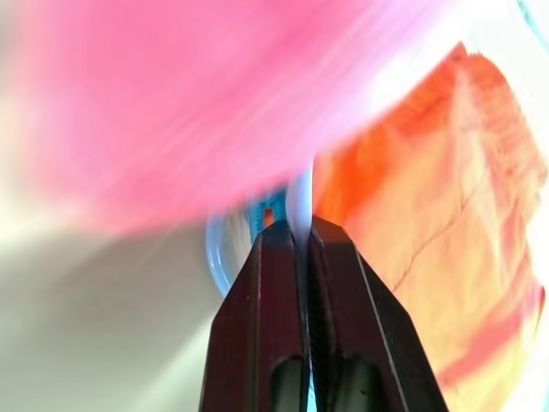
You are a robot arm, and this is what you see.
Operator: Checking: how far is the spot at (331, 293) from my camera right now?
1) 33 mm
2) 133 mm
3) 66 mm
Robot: 3
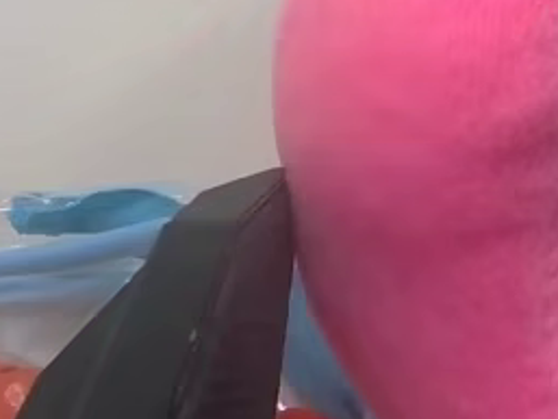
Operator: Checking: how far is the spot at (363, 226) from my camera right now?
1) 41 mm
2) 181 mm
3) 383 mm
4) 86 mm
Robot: 4
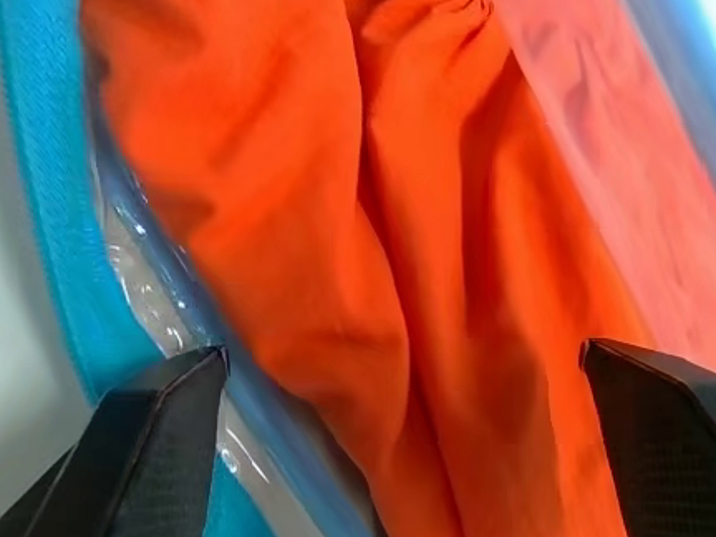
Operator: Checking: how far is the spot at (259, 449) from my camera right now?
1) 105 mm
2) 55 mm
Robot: 1
